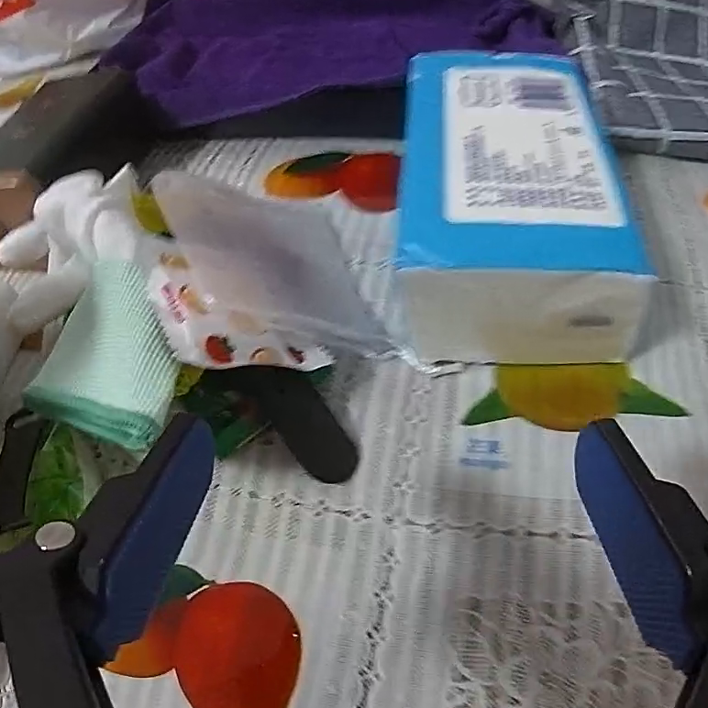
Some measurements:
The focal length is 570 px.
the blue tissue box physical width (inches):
3.4
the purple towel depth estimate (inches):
17.2
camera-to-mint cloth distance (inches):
6.6
